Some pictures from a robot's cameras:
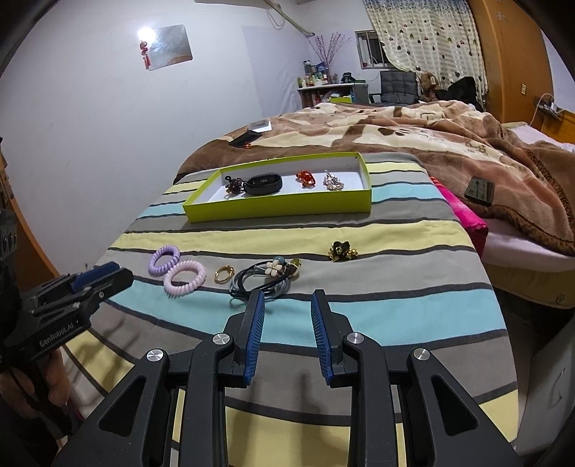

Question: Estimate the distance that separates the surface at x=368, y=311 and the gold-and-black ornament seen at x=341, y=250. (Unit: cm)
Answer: roughly 7.0 centimetres

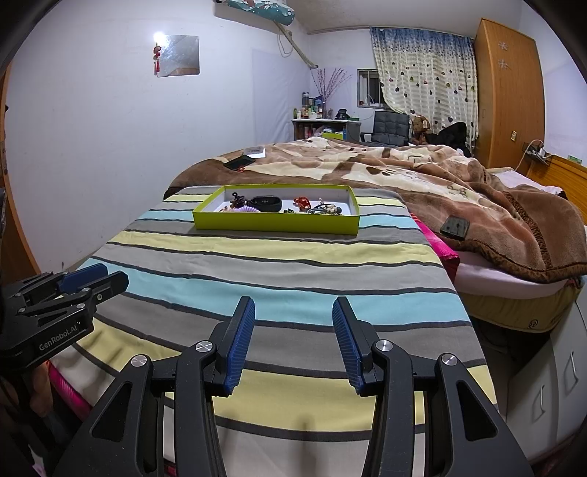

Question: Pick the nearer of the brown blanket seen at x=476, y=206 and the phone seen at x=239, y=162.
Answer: Closer: the brown blanket

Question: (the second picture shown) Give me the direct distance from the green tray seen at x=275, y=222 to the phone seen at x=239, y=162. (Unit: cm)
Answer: 79.9 centimetres

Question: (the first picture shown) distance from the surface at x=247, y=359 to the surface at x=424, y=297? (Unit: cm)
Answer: ~15.5 centimetres

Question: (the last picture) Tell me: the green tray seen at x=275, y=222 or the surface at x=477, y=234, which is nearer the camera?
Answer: The green tray seen at x=275, y=222 is closest.

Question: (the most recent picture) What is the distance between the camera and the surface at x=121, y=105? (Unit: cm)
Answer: Estimated at 96.0 centimetres.

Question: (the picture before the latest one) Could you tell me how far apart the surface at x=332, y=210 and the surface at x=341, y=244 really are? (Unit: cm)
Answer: Somewhere around 6.9 centimetres.

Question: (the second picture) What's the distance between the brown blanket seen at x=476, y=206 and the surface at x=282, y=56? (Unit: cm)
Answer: Somewhere around 258.5 centimetres.

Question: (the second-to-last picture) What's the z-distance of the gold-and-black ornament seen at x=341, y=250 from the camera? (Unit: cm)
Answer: Its depth is about 21.2 centimetres.

